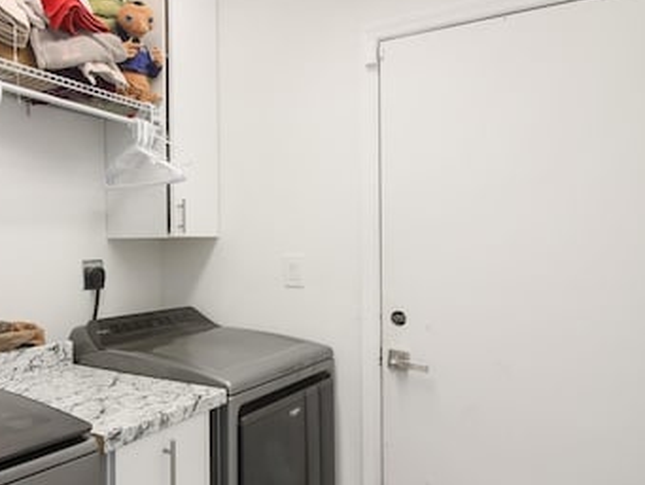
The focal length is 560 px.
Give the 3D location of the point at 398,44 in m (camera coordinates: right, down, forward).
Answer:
(0.25, -0.71, 2.19)

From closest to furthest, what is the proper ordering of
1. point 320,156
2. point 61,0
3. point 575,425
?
1. point 61,0
2. point 575,425
3. point 320,156

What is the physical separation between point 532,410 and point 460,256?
56 centimetres

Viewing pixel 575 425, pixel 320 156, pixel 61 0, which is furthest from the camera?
pixel 320 156

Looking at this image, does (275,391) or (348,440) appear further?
(348,440)

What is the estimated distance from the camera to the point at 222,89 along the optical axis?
248 cm

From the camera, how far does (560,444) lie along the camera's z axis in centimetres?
195

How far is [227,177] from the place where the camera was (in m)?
2.46

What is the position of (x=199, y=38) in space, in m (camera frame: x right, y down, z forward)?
(-0.53, -0.85, 2.36)

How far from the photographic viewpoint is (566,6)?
199 centimetres

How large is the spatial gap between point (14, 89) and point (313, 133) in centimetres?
115

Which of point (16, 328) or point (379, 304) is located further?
point (379, 304)

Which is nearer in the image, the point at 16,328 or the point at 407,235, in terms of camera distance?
the point at 16,328

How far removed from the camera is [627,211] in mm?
1906

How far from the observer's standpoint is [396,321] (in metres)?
2.16

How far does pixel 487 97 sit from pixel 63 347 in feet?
5.51

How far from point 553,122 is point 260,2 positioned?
125 centimetres

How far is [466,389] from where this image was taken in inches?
81.4

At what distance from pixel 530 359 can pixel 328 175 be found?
0.97 meters

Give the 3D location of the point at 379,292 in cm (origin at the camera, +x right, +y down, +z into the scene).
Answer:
(20, 19, 219)

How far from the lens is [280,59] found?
7.80 feet

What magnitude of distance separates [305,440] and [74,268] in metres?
1.11

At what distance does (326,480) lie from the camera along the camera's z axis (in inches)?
83.2
